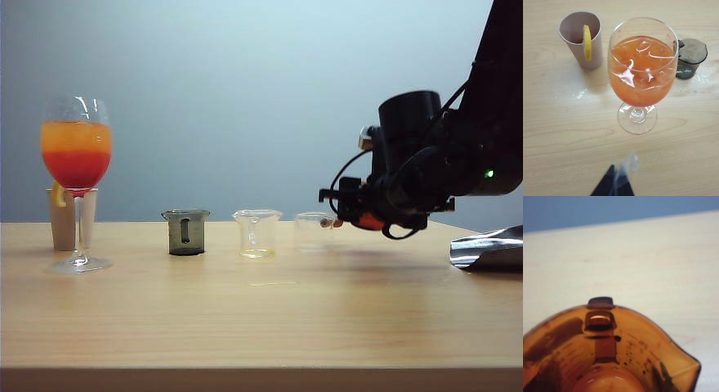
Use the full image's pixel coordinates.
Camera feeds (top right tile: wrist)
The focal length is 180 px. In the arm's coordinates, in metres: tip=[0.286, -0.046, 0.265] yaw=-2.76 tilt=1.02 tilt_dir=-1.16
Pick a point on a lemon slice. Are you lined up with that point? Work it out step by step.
Lemon slice: pixel (587, 42)
Where the gripper would land, going straight down: (632, 193)
Error right in the picture ≈ -0.067 m
Error up in the picture ≈ 0.193 m
Picture right, in the arm's axes = (cos(yaw), sin(yaw)) = (cos(-2.76), sin(-2.76)) = (-0.928, -0.372)
Picture up, in the arm's axes = (-sin(yaw), cos(yaw)) = (0.372, -0.928)
Move = error right × picture right + error up × picture up = -0.067 × (-0.928, -0.372) + 0.193 × (0.372, -0.928) = (0.134, -0.154) m
New position = tip + move = (0.286, -0.046) + (0.134, -0.154) = (0.420, -0.200) m
Length of the move = √(0.134² + (-0.154)²) = 0.204 m
Lined up (within 0.02 m)? 0.204 ≥ 0.02, so no
